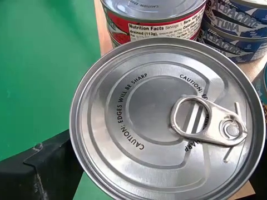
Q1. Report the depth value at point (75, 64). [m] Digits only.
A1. 0.384

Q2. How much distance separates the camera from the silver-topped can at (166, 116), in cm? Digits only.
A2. 8.9

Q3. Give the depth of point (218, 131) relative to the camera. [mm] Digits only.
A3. 81

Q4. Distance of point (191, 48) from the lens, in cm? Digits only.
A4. 9.9

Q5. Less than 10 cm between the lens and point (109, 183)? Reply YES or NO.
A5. YES

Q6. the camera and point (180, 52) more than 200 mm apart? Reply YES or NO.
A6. NO

